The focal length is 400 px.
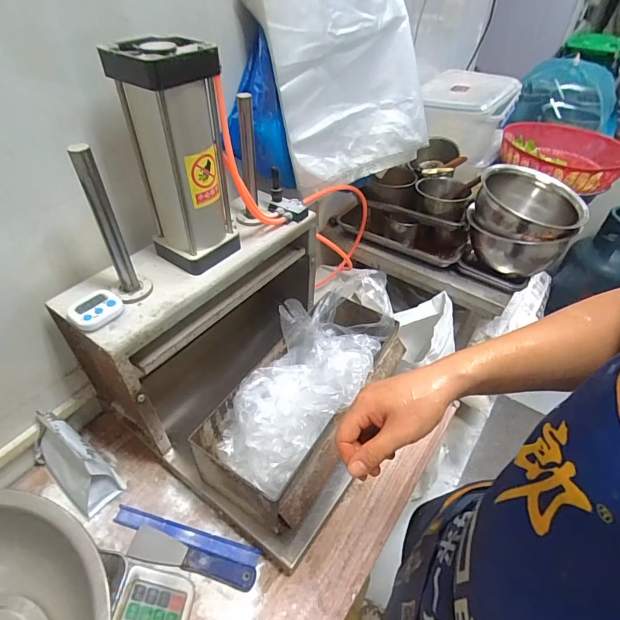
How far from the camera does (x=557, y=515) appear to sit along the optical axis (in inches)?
9.98

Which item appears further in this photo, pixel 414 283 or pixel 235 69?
pixel 414 283

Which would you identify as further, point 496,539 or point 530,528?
point 496,539

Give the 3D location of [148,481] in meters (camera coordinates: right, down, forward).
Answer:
(-0.307, 0.325, 0.766)

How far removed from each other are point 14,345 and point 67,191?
26.6 cm

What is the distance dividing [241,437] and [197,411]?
187 mm

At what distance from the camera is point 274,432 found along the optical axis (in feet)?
2.18

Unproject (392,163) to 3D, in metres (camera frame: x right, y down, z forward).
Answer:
(0.208, -0.372, 1.019)

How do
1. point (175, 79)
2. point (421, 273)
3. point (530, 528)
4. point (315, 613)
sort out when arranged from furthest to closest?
1. point (421, 273)
2. point (315, 613)
3. point (175, 79)
4. point (530, 528)

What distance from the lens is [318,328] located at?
824mm

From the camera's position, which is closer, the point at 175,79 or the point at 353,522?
the point at 175,79

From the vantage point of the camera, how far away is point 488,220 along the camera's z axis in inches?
41.91

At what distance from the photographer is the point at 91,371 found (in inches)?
29.63

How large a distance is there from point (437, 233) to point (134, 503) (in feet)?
3.51

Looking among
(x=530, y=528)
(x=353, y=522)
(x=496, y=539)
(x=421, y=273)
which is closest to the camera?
(x=530, y=528)

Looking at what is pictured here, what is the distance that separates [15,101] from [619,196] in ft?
6.96

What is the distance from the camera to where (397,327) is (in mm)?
834

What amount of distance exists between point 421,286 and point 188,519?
870 millimetres

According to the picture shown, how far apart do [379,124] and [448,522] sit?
0.84 meters

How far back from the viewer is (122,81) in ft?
1.72

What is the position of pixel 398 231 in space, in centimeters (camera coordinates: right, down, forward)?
(26.5, -23.7, 121.0)

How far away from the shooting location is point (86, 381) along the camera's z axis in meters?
0.80

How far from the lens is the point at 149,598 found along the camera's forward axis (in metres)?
0.58
